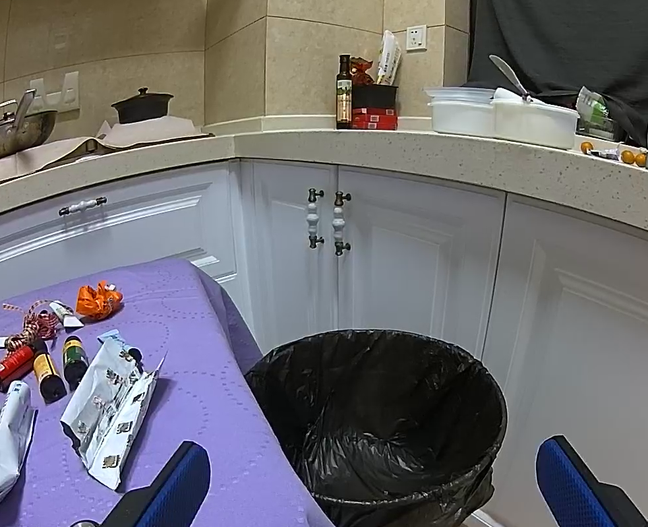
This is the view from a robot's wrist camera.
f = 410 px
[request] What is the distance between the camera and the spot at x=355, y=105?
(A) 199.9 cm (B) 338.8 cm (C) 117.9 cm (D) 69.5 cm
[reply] C
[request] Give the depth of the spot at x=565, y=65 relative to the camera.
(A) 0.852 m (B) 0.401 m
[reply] A
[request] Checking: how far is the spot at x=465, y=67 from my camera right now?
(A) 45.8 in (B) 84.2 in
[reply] A
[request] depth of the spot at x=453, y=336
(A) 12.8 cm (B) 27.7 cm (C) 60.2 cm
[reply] C
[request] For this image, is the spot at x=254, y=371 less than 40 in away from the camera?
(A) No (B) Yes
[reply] B
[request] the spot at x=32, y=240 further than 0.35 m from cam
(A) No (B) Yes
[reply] B
